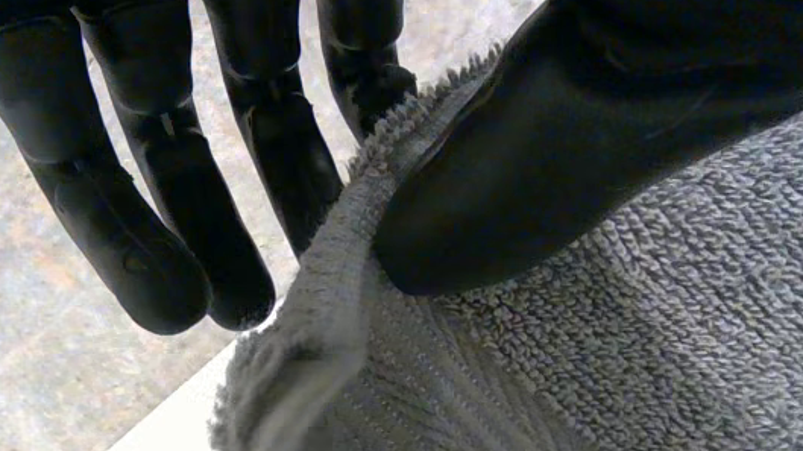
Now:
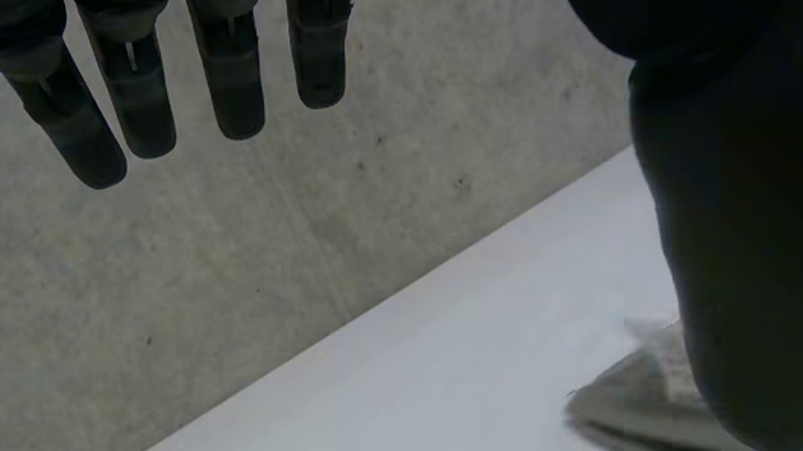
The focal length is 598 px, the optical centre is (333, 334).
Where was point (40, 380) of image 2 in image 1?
[71, 302]
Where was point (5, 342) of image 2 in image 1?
[22, 263]
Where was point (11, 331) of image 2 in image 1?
[26, 250]
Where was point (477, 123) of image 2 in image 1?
out of view
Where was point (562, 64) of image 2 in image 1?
out of view
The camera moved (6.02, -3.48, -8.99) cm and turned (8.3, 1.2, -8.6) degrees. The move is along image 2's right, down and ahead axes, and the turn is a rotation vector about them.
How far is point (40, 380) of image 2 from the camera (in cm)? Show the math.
In image 1: (71, 302)
Lens distortion: small
Without the rotation = (71, 302) rotated by (-8.3, -1.2, 8.6) degrees = (58, 348)
Parallax in y = 348 - 380 = -32 px
Pixels from centre = 348 - 334 = 14 px
Depth = (focal length · move down - pixels from centre · move ahead) / parallax = (598 · (-3.48) - 14 · (-8.99)) / (-32) = (-2081.04 - (-125.86)) / (-32) = -1955.18 / (-32) = 61.1 cm
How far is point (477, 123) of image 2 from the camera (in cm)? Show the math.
In image 1: out of view, so can't triangulate
Depth ≈ 74.7 cm
